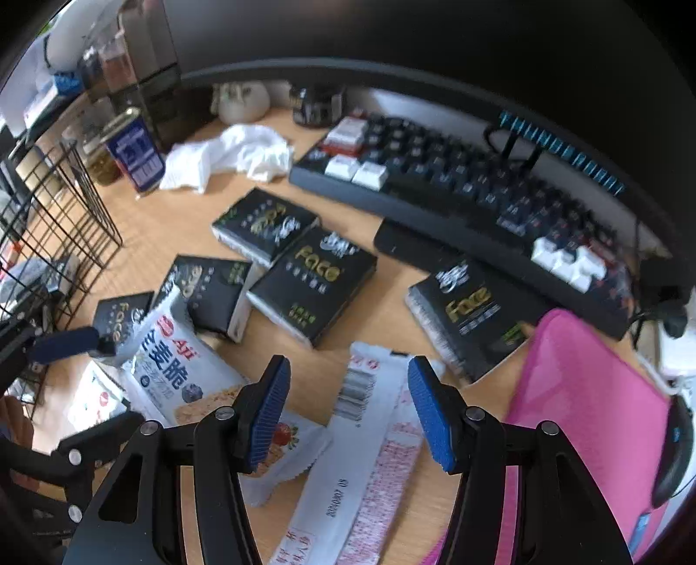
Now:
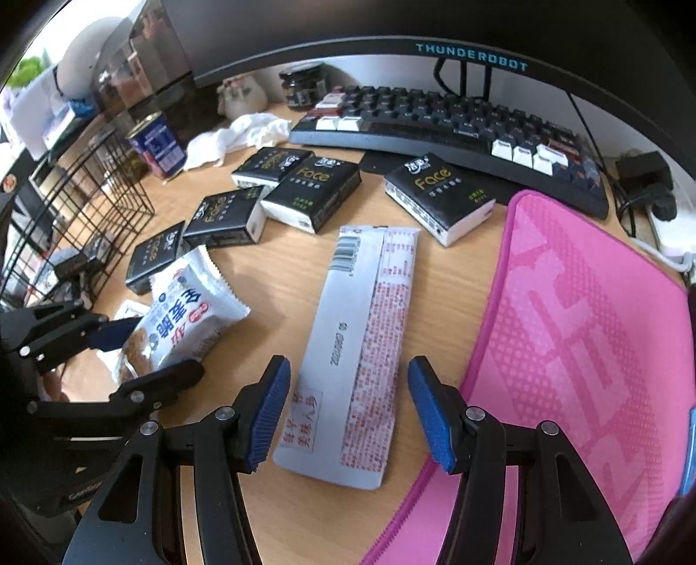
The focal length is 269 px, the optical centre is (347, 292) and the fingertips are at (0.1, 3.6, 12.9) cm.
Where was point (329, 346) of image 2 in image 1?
[326, 500]
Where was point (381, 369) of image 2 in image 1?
[376, 524]
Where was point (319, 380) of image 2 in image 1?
[313, 527]
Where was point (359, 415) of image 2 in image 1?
[349, 555]
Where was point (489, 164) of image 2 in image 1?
[525, 271]
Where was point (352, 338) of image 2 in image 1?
[351, 495]
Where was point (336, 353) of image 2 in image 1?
[334, 507]
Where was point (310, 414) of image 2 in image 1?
[303, 550]
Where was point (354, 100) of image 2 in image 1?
[378, 138]
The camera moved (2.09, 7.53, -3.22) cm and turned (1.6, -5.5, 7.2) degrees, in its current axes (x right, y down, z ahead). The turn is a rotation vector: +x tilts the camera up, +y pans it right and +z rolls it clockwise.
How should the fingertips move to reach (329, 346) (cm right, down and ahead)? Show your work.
Match in image 1: (326, 500)
Lens distortion: too large to triangulate
Estimated depth ≈ 12.8 cm
Right of the camera = (x - centre x) · depth / focal length = (329 - 347) · 12.8 / 269 = -0.9 cm
Down from the camera = (y - centre y) · depth / focal length = (346 - 292) · 12.8 / 269 = 2.6 cm
From the fingertips = (right, down, depth) - fingertips = (-0.9, 2.6, 12.8) - (0.1, 3.6, 12.9) = (-1.0, -1.0, -0.1) cm
Between the fingers? maybe
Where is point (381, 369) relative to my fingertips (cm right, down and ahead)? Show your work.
Match in image 1: (376, 524)
Lens distortion: too large to triangulate
Estimated depth ≈ 11.8 cm
Right of the camera ≈ 1.6 cm
Down from the camera ≈ 3.5 cm
From the fingertips = (right, down, depth) - fingertips = (1.6, 3.5, 11.8) - (0.1, 3.6, 12.9) = (1.5, -0.1, -1.1) cm
Between the fingers? yes
